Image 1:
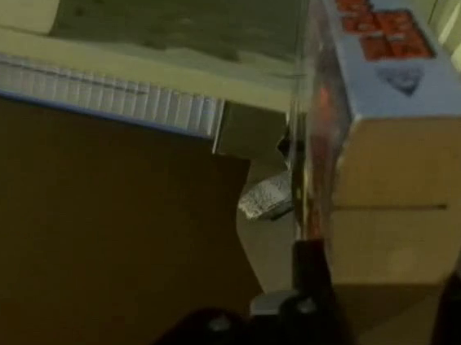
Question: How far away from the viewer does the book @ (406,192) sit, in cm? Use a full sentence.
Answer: The book @ (406,192) lies at roughly 12.3 centimetres from the camera.

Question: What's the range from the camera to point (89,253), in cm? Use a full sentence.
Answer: Measured from the camera, point (89,253) is 257.6 centimetres away.

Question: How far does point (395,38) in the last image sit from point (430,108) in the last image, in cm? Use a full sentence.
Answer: The straight-line distance between point (430,108) in the last image and point (395,38) in the last image is 3.5 centimetres.

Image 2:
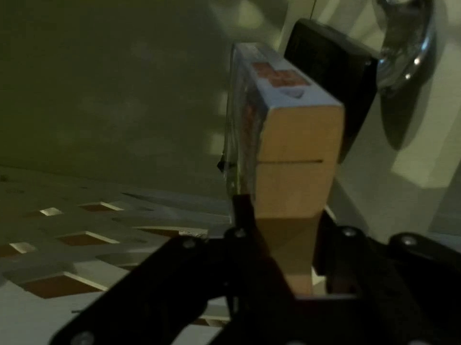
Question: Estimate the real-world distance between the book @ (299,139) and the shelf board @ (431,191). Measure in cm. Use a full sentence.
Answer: As the crow flies, the book @ (299,139) to the shelf board @ (431,191) is 8.4 centimetres.

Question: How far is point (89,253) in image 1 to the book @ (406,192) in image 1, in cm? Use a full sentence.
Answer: The Euclidean distance from point (89,253) in image 1 to the book @ (406,192) in image 1 measures 255.8 centimetres.

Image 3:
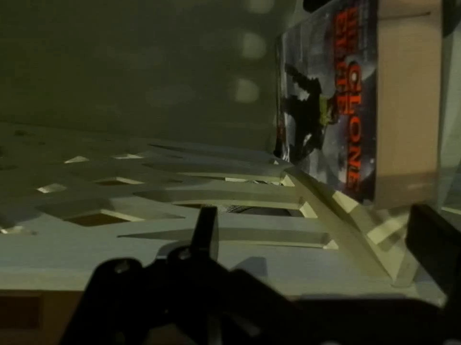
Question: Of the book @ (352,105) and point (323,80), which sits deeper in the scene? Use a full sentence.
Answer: Of the book @ (352,105) and point (323,80), the one sitting further away is point (323,80).

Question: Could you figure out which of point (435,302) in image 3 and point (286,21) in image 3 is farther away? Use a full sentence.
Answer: Of point (435,302) in image 3 and point (286,21) in image 3, the more remote from the camera is point (286,21) in image 3.

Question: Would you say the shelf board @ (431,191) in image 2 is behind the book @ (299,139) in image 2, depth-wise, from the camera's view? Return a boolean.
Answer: true

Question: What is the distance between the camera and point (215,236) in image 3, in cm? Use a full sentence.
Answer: Looking through the camera, point (215,236) in image 3 is about 14.2 centimetres away.

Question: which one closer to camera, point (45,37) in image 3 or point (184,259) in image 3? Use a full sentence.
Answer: In the depth comparison of point (45,37) in image 3 and point (184,259) in image 3, the closer one is point (184,259) in image 3.

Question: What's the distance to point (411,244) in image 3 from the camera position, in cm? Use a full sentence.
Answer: From where the picture was taken, point (411,244) in image 3 is about 15.2 centimetres away.

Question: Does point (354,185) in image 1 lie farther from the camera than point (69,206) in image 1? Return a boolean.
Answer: false

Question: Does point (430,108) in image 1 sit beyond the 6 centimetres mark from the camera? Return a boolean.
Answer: true

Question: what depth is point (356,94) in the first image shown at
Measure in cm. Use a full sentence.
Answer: Along the camera's viewing axis, point (356,94) in the first image shown is 12.3 centimetres out.

